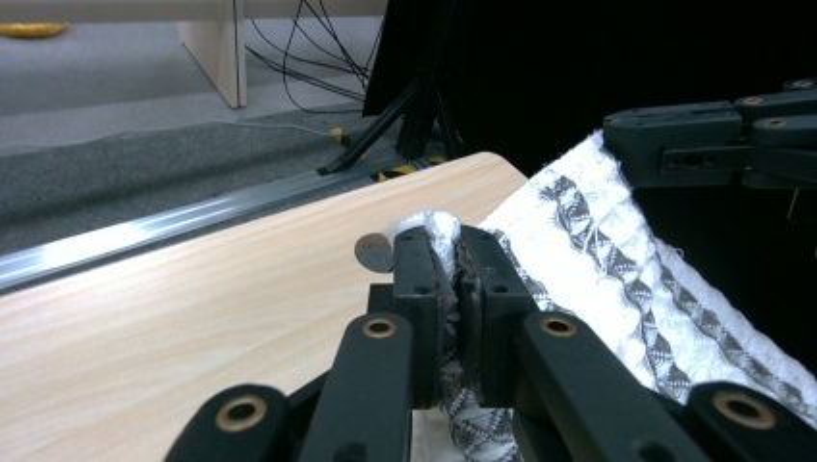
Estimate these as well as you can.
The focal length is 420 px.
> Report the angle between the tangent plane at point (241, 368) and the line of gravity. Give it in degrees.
90 deg
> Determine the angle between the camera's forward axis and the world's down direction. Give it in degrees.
46 deg
